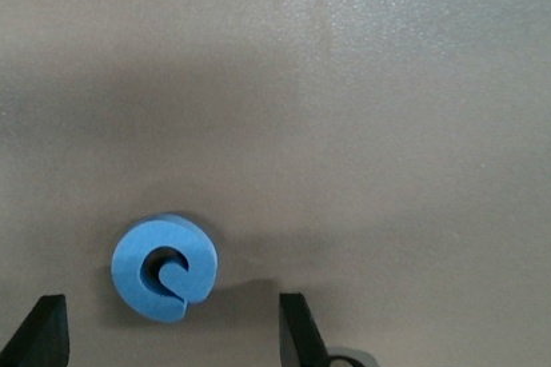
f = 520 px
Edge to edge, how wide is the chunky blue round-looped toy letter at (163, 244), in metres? Around 0.03 m.
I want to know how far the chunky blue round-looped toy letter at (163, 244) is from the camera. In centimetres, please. Around 16 cm.
